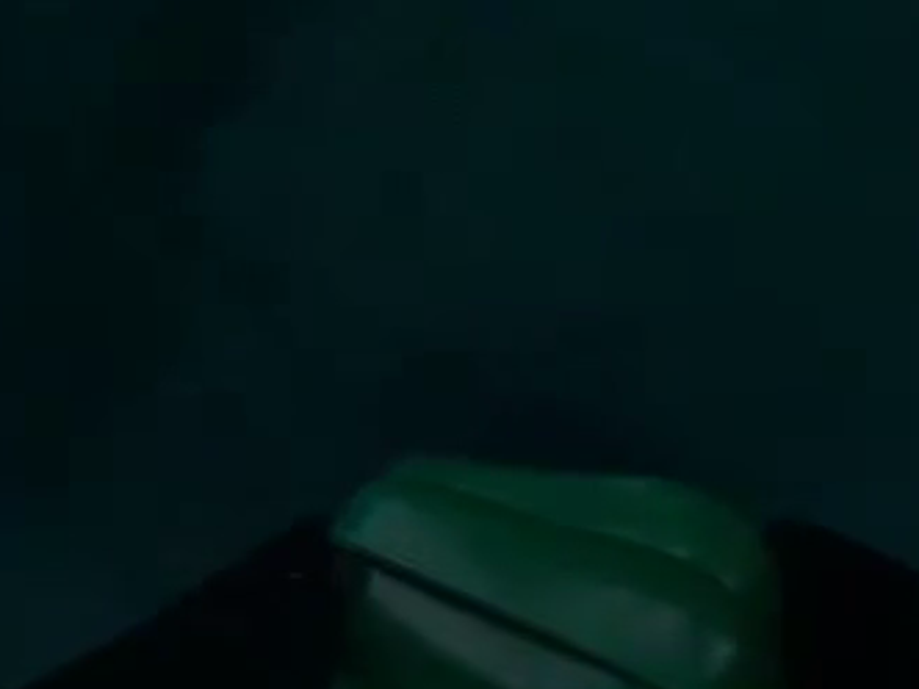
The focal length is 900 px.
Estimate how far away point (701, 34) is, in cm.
9.1
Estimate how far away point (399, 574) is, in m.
0.09
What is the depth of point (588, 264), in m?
0.10
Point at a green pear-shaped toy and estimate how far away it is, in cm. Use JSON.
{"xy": [563, 629], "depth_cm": 8.5}
